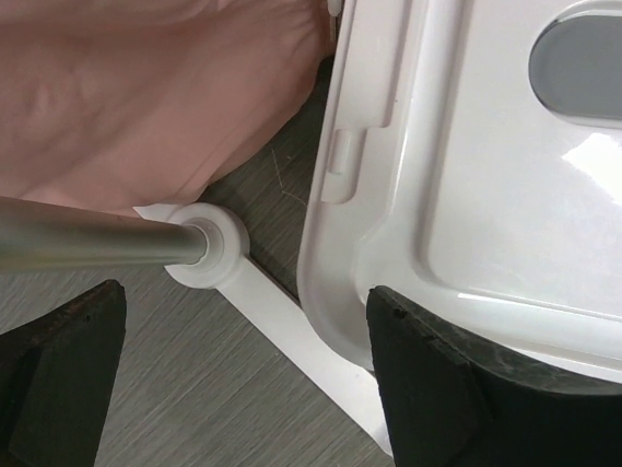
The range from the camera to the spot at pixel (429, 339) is 10.1 centimeters.
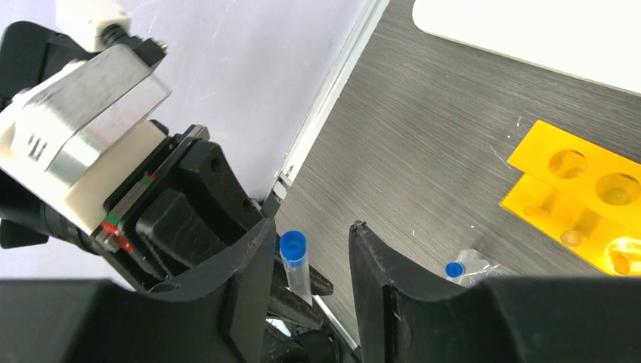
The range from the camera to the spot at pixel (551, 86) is 31.9 centimeters.
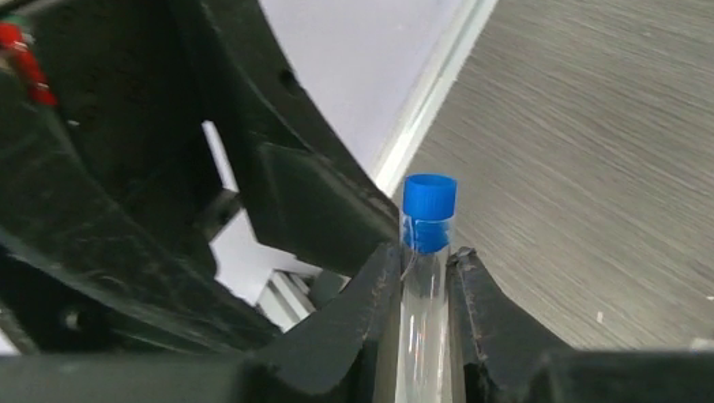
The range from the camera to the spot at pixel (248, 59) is 16.4 centimeters.
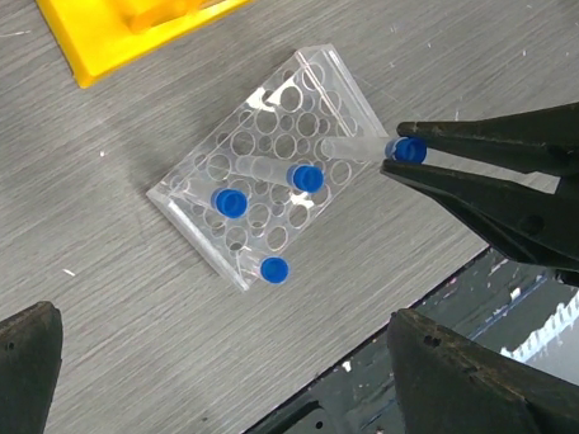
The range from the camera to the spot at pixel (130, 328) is 32.4 centimeters.
